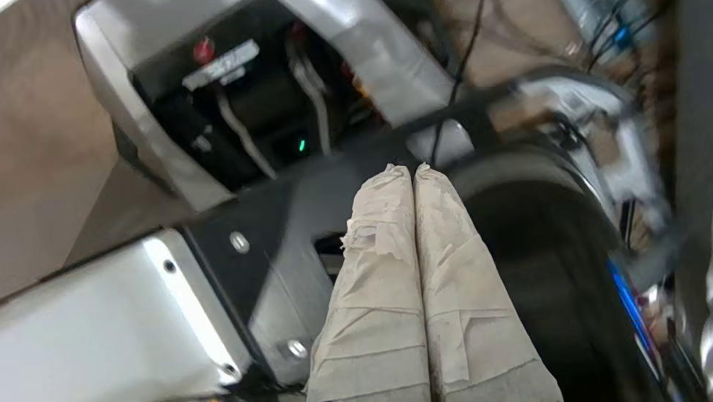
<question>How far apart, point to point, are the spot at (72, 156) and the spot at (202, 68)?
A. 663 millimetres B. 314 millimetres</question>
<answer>A</answer>
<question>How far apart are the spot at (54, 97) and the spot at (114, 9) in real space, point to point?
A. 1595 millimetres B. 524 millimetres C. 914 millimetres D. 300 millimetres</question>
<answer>B</answer>
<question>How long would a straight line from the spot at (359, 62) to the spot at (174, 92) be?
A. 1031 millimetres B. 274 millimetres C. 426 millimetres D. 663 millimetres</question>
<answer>B</answer>
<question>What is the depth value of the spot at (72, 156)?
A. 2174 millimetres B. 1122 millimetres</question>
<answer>B</answer>
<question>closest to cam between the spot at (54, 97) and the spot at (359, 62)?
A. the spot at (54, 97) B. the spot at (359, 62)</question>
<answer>B</answer>
